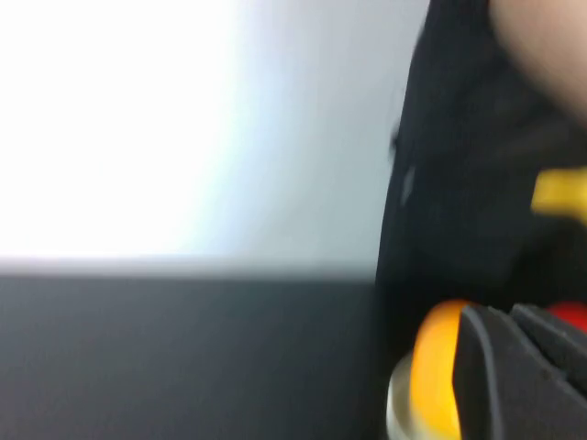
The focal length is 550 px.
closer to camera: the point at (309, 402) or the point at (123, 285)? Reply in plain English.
Should be the point at (309, 402).
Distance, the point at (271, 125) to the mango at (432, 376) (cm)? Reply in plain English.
Looks like 39.5 cm.
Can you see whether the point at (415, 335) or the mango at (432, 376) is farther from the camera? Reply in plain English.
The point at (415, 335) is the farther one.
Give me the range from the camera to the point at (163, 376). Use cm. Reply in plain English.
41.7 cm from the camera.
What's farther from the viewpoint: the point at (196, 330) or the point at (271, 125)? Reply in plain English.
I think the point at (271, 125).
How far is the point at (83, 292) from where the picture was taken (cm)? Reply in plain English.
About 52.2 cm from the camera.
